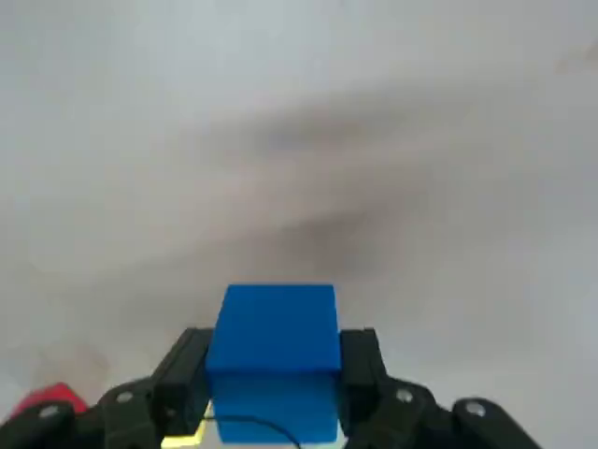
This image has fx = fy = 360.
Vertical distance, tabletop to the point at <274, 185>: 0.0 inches
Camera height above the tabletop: 10.4 inches
